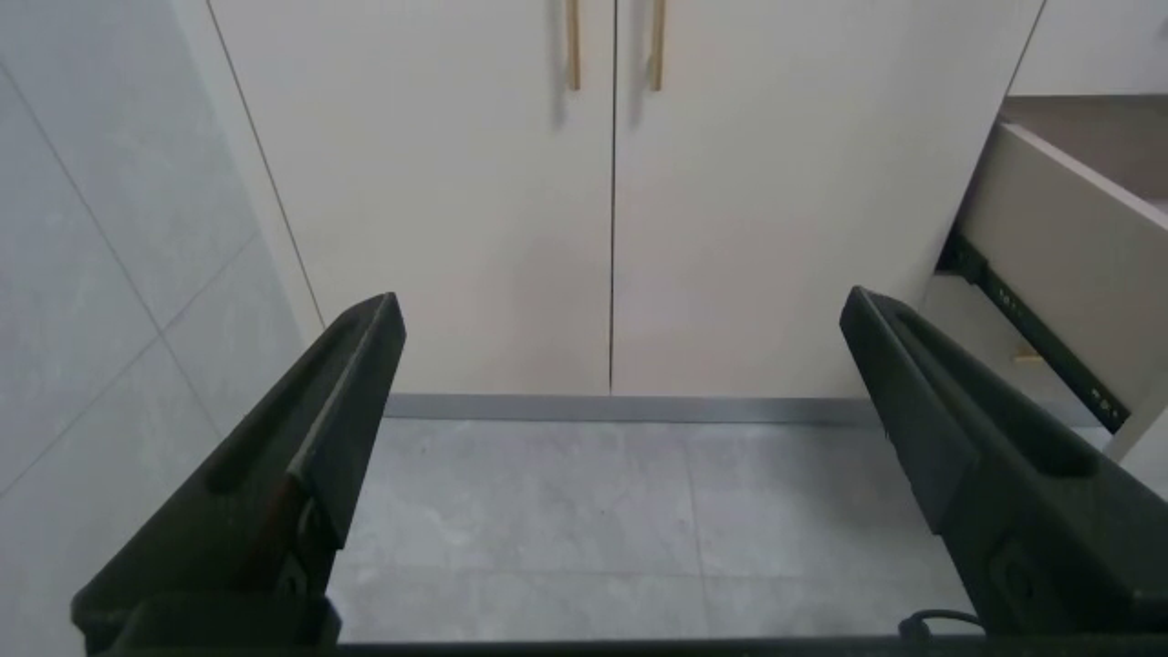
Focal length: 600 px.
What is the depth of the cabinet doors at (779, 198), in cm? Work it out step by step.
Real span ≈ 40.2 cm
Edges: (615, 198), (959, 198)
Span in pixels = 959 - 615 = 344 px
Depth = focal length × real span / span in pixels = 600 × 40.2 / 344 = 70.1 cm
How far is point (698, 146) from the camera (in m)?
0.664
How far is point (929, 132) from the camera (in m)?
0.642
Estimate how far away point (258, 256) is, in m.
0.753
